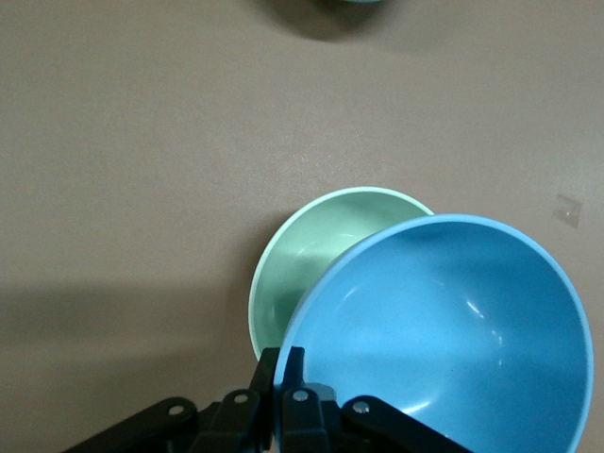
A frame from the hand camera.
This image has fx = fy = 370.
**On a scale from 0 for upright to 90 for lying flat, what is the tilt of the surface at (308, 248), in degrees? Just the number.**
77

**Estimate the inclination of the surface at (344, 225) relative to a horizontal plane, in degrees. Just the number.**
36

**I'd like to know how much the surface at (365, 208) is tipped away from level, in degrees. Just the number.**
65

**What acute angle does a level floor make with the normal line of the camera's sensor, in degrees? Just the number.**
75

